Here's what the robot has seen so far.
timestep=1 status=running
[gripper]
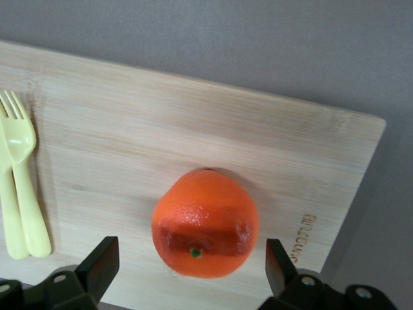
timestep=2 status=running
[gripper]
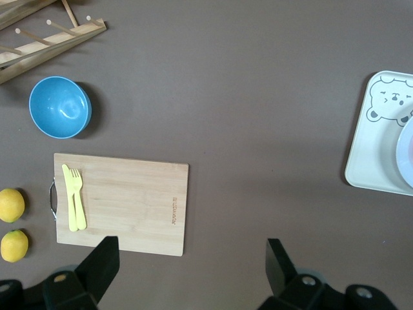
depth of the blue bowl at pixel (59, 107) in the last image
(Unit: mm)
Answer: Approximately 576 millimetres.
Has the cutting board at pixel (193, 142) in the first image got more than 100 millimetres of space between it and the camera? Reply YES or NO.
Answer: YES.
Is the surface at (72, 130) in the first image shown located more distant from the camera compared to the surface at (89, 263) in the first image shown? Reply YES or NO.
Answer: YES.
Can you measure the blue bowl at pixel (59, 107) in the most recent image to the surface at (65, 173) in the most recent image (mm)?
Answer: The distance is about 157 millimetres.
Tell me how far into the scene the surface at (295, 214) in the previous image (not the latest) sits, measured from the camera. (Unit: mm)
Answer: Close to 203 millimetres.
